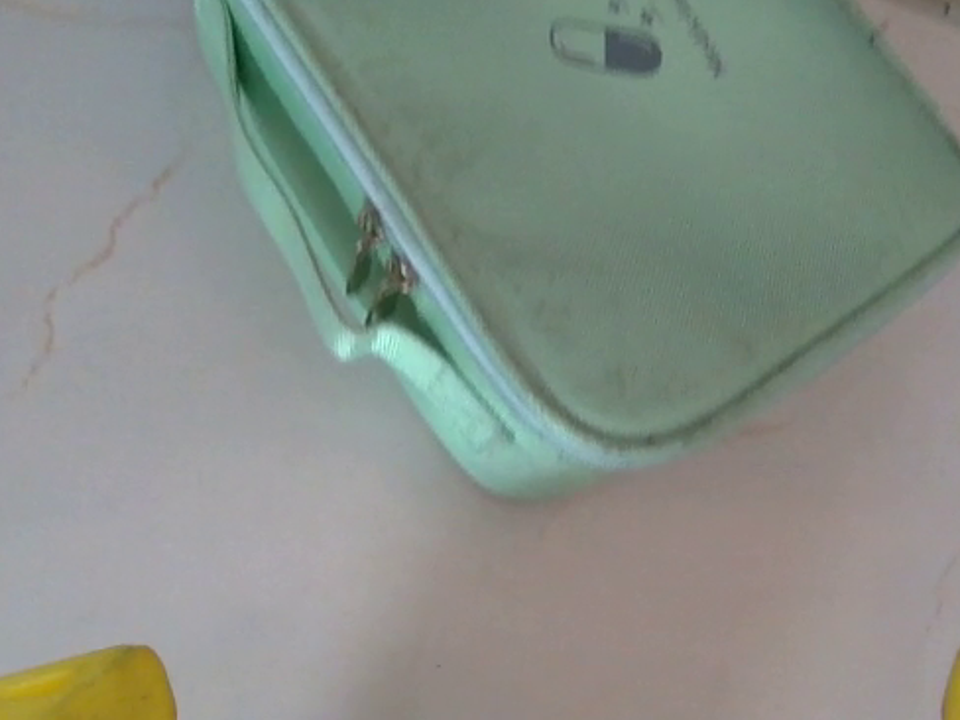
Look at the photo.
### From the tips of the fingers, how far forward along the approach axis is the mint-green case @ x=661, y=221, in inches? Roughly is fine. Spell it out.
seven inches

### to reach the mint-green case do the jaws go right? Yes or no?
yes

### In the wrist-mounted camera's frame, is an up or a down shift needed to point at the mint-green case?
up

